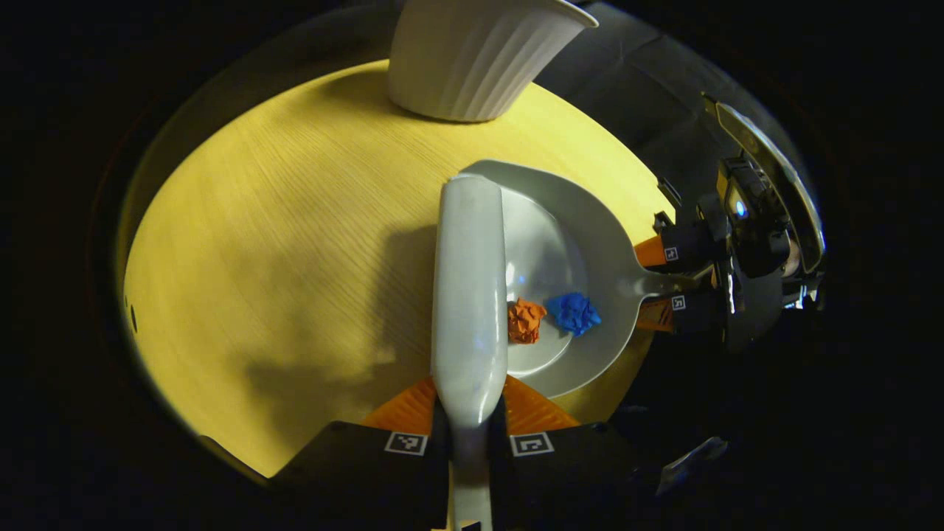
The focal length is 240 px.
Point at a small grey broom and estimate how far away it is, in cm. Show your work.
Position in the image: (469, 287)
Edge pixels: (432, 352), (507, 353)
Size in the image = √((507 - 432)² + (353 - 352)²) = 75 px
Physical size ≈ 3.6 cm
Depth = focal length · physical size / size in the image = 240 · 3.6 / 75 = 11.5 cm
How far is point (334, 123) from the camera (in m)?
0.20
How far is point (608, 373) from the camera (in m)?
0.23
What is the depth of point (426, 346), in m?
0.18
